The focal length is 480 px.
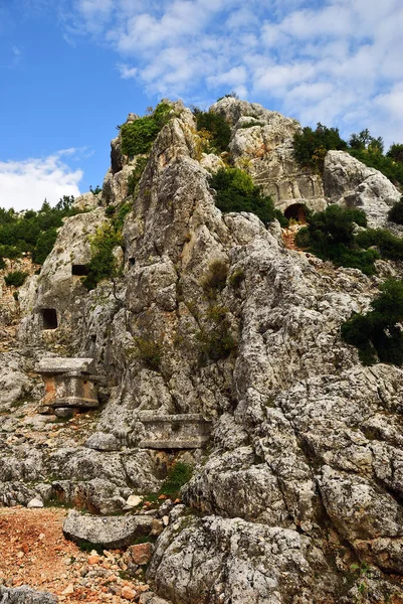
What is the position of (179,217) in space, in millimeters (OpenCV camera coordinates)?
(-1078, -4091, 23391)

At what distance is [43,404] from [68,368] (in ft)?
6.32

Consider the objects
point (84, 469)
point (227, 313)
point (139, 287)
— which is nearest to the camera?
point (84, 469)

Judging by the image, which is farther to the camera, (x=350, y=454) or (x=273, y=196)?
(x=273, y=196)

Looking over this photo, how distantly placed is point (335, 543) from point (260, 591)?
2.00m

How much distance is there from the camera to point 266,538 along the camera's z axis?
33.8 feet

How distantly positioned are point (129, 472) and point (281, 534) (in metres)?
6.96

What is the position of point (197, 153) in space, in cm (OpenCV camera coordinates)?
(-26, -971, 3144)

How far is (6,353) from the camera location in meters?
27.0

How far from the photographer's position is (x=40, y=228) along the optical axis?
150ft

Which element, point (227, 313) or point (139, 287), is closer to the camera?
point (227, 313)

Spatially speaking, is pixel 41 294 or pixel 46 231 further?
pixel 46 231

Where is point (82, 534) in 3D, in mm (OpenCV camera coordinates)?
(-3107, 6069, 12570)

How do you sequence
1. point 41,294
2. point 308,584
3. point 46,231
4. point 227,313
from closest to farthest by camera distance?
1. point 308,584
2. point 227,313
3. point 41,294
4. point 46,231

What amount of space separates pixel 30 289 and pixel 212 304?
2085 centimetres

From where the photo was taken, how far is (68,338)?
1172 inches

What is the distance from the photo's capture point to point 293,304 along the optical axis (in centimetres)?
1558

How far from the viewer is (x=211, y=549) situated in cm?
1071

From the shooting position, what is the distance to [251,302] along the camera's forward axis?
17469mm

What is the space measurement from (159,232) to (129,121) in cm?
1971

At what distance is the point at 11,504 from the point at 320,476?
32.2ft

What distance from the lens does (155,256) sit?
23688mm

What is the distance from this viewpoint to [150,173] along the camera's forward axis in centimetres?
3008
